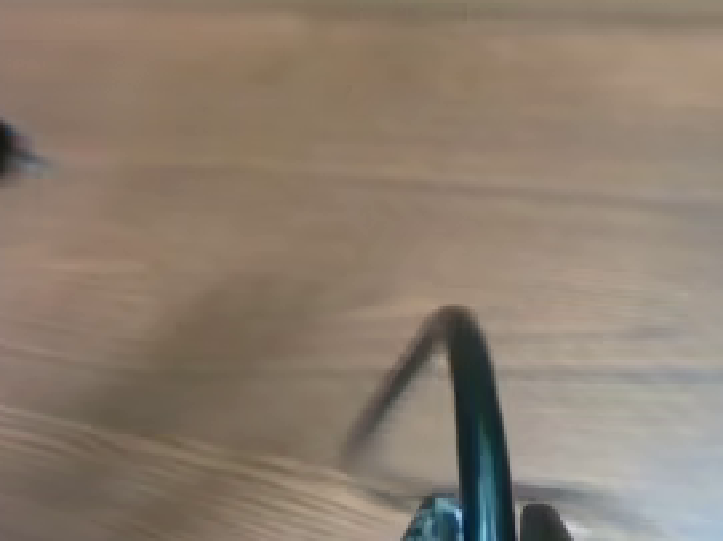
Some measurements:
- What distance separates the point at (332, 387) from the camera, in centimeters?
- 56.5 centimeters.
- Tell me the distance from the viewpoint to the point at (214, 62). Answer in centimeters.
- 76.3 centimeters.
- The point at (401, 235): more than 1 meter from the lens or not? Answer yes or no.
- No.
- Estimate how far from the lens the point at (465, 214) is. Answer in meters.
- 0.596 meters.
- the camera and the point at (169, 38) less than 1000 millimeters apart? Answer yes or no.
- Yes.
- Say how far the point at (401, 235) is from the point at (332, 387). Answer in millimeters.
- 116 millimeters.
